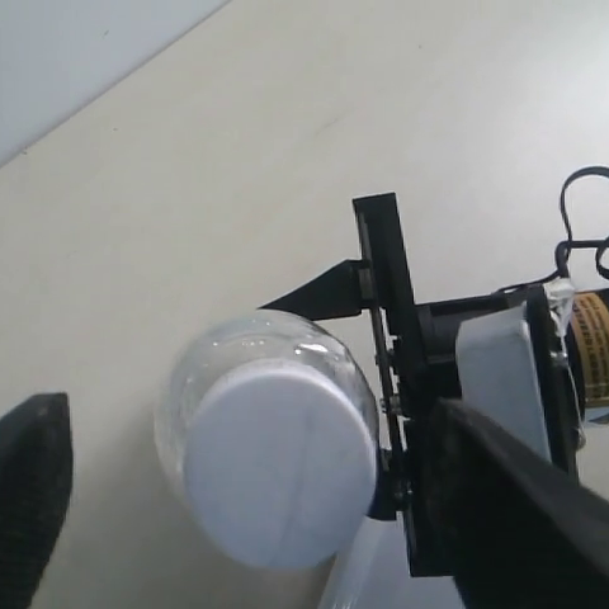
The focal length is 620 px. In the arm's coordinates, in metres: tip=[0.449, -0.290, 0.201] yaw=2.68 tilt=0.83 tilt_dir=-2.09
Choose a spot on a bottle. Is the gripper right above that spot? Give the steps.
Bottle: pixel (265, 419)
Where the gripper would land: (258, 443)
Gap right in the picture ≈ 0.001 m
Gap up in the picture ≈ 0.004 m
Picture right, in the arm's axes = (cos(yaw), sin(yaw)) = (cos(2.68), sin(2.68)) = (-0.895, 0.445)
Picture up, in the arm's axes = (-sin(yaw), cos(yaw)) = (-0.445, -0.895)
Move = gap right × picture right + gap up × picture up = 0.001 × (-0.895, 0.445) + 0.004 × (-0.445, -0.895) = (-0.003, -0.003) m
Target = tip + move = (0.449, -0.290) + (-0.003, -0.003) = (0.446, -0.293) m
Distance to move = √((-0.003)² + (-0.003)²) = 0.004 m
Lined up (within 0.02 m)? 0.004 < 0.02, so yes
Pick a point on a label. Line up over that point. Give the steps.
Label: pixel (595, 330)
Where the gripper would land: (258, 443)
Gap right in the picture ≈ 0.138 m
Gap up in the picture ≈ 0.066 m
Picture right, in the arm's axes = (cos(yaw), sin(yaw)) = (cos(2.68), sin(2.68)) = (-0.895, 0.445)
Picture up, in the arm's axes = (-sin(yaw), cos(yaw)) = (-0.445, -0.895)
Move = gap right × picture right + gap up × picture up = 0.138 × (-0.895, 0.445) + 0.066 × (-0.445, -0.895) = (-0.153, 0.002) m
Target = tip + move = (0.449, -0.290) + (-0.153, 0.002) = (0.296, -0.288) m
Distance to move = √((-0.153)² + 0.002²) = 0.153 m
Lined up already (within 0.02 m)? 0.153 ≥ 0.02, so no
